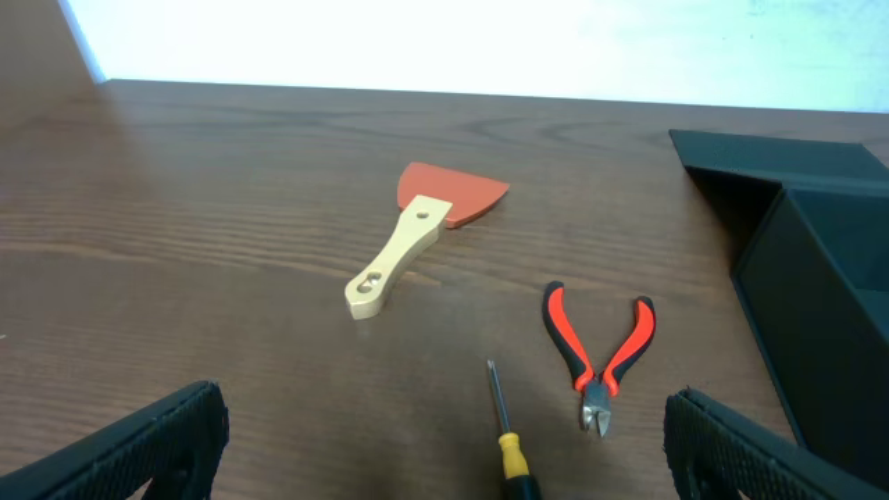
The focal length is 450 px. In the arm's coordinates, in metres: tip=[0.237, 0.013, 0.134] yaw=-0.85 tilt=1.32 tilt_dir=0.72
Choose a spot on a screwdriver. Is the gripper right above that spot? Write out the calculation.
Screwdriver: at (517, 464)
Where the gripper would land: below the picture
Error right in the picture ≈ 0.036 m
Error up in the picture ≈ 0.048 m
Picture right, in the arm's axes = (cos(yaw), sin(yaw)) = (cos(-0.85), sin(-0.85)) = (0.660, -0.751)
Picture up, in the arm's axes = (-sin(yaw), cos(yaw)) = (0.751, 0.660)
Move = error right * picture right + error up * picture up = 0.036 * (0.660, -0.751) + 0.048 * (0.751, 0.660) = (0.060, 0.005) m
Goal = tip + move = (0.237, 0.013) + (0.060, 0.005) = (0.297, 0.018) m
Length of the move = sqrt(0.060^2 + 0.005^2) = 0.060 m
Lined up (within 0.02 m)? 0.060 >= 0.02, so no
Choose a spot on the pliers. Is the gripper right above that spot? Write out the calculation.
Pliers: at (600, 388)
Where the gripper would land: below the picture
Error right in the picture ≈ 0.088 m
Error up in the picture ≈ 0.092 m
Picture right, in the arm's axes = (cos(yaw), sin(yaw)) = (cos(-0.85), sin(-0.85)) = (0.660, -0.751)
Picture up, in the arm's axes = (-sin(yaw), cos(yaw)) = (0.751, 0.660)
Move = error right * picture right + error up * picture up = 0.088 * (0.660, -0.751) + 0.092 * (0.751, 0.660) = (0.127, -0.005) m
Goal = tip + move = (0.237, 0.013) + (0.127, -0.005) = (0.364, 0.008) m
Length of the move = sqrt(0.127^2 + (-0.005)^2) = 0.127 m
Lined up (within 0.02 m)? 0.127 >= 0.02, so no
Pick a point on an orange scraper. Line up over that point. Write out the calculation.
Orange scraper: at (446, 196)
Where the gripper would land: below the picture
Error right in the picture ≈ 0.001 m
Error up in the picture ≈ 0.274 m
Picture right, in the arm's axes = (cos(yaw), sin(yaw)) = (cos(-0.85), sin(-0.85)) = (0.660, -0.751)
Picture up, in the arm's axes = (-sin(yaw), cos(yaw)) = (0.751, 0.660)
Move = error right * picture right + error up * picture up = 0.001 * (0.660, -0.751) + 0.274 * (0.751, 0.660) = (0.206, 0.180) m
Goal = tip + move = (0.237, 0.013) + (0.206, 0.180) = (0.443, 0.193) m
Length of the move = sqrt(0.206^2 + 0.180^2) = 0.274 m
Lined up to begin with (within 0.02 m)? 0.274 >= 0.02, so no
